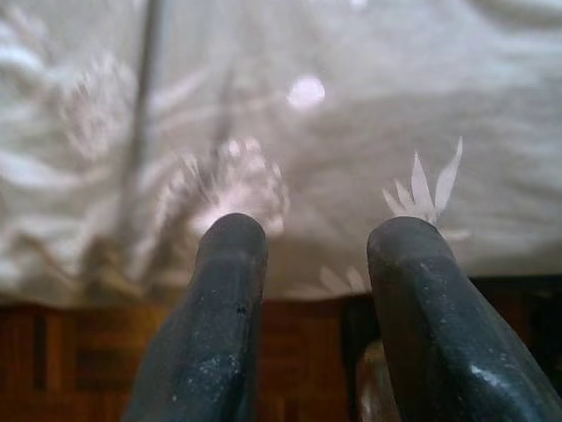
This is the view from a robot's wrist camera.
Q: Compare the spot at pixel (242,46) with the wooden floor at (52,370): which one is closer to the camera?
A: spot at pixel (242,46)
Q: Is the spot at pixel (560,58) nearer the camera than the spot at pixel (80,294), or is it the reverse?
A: spot at pixel (560,58)
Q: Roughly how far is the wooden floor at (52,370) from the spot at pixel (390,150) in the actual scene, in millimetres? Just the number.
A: 809
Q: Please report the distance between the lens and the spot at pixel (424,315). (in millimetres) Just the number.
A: 66
